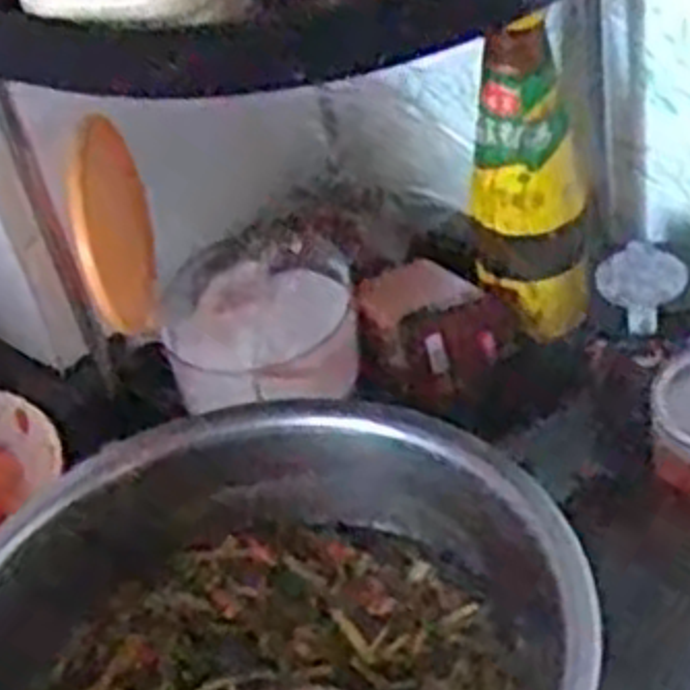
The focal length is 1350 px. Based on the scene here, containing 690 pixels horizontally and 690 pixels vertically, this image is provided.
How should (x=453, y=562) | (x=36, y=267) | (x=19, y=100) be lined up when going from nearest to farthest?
(x=453, y=562) → (x=19, y=100) → (x=36, y=267)

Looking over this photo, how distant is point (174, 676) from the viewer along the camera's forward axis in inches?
27.65

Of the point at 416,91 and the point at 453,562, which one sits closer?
the point at 453,562

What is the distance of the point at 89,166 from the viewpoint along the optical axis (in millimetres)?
843

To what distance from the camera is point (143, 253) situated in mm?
898

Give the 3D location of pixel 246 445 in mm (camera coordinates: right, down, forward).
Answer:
(-54, 56, 756)

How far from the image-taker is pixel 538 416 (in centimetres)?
82.7

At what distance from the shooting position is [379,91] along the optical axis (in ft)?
3.06

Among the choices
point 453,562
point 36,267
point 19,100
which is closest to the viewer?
point 453,562

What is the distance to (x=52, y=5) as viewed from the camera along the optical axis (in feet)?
2.20

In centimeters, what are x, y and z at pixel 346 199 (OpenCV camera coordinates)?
(0.1, -10.4, 96.5)

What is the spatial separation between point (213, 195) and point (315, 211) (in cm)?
8.0

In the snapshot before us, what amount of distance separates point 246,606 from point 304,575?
1.38 inches

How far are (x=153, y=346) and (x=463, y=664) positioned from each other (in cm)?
32.2

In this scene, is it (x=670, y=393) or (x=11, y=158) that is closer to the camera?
(x=670, y=393)

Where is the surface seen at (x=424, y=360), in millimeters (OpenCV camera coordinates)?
(49, 9, 815)

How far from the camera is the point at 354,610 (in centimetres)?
71.8

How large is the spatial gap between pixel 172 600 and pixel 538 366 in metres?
0.26

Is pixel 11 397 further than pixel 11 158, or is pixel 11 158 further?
pixel 11 397

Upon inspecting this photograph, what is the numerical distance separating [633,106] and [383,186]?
23.1 centimetres

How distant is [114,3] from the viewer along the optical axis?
2.210ft

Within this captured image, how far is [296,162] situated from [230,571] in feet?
1.04

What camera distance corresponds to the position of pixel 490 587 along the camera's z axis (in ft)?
2.31
